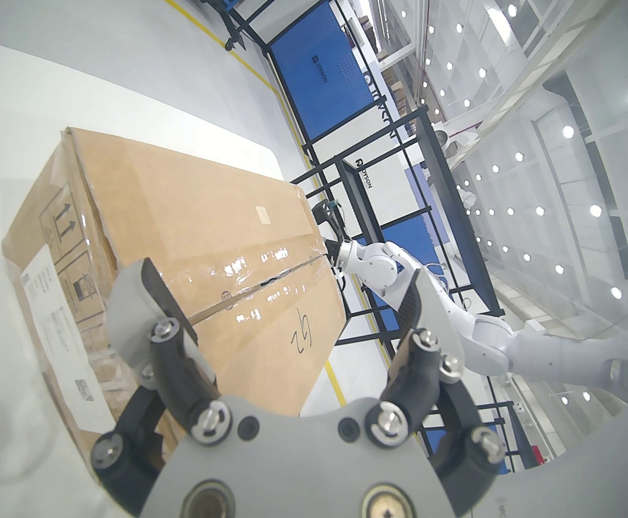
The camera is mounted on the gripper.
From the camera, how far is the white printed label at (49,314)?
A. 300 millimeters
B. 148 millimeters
B. 148 millimeters
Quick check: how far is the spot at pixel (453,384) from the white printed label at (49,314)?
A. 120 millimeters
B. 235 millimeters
B. 235 millimeters
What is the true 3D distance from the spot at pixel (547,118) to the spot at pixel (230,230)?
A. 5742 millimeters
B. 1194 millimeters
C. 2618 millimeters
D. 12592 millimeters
A. 5742 millimeters
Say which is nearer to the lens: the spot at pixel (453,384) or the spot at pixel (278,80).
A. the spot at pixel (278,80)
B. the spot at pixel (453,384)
B. the spot at pixel (453,384)
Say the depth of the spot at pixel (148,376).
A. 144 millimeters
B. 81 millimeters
B. 81 millimeters
